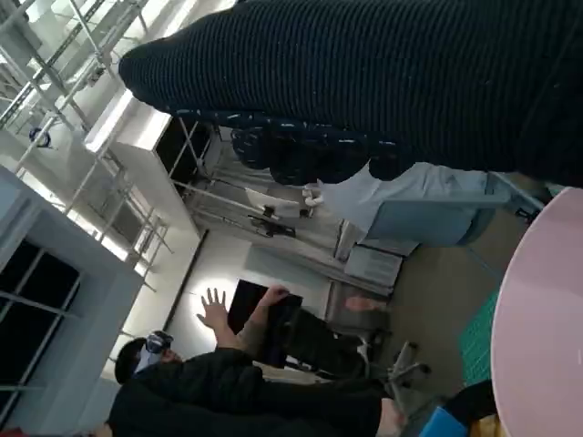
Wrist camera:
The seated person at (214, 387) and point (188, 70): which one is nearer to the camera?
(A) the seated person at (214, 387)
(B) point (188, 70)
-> (B) point (188, 70)
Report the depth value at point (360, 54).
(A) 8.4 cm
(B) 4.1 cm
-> (A) 8.4 cm
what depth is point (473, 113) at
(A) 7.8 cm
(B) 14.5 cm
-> (A) 7.8 cm
